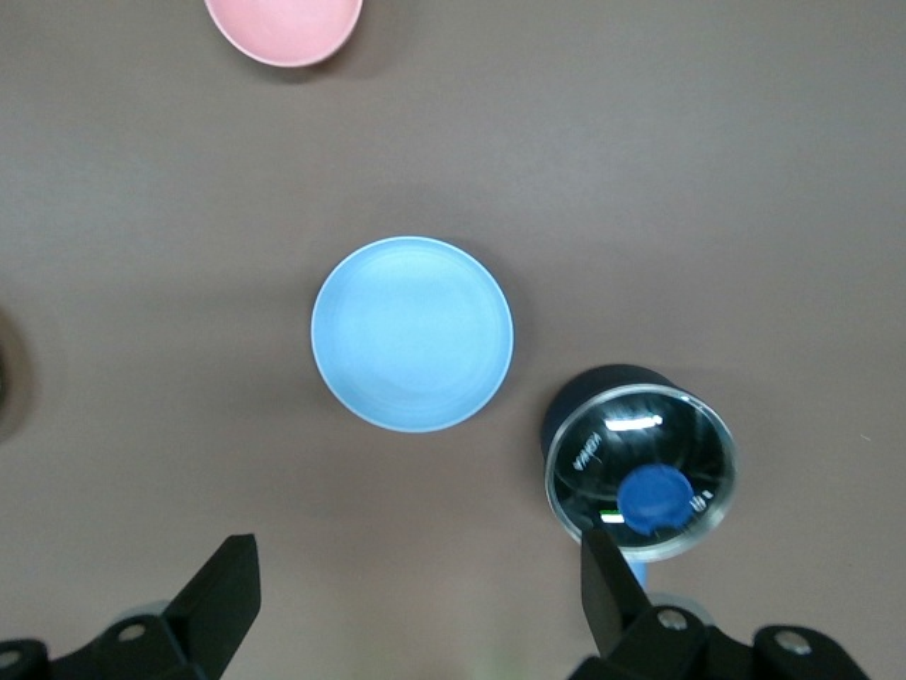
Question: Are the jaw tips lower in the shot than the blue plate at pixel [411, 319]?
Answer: yes

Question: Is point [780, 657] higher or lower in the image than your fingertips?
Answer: lower

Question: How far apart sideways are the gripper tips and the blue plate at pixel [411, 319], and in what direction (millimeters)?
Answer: 31 mm left

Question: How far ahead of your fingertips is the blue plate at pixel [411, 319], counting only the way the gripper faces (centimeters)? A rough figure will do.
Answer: roughly 40 cm

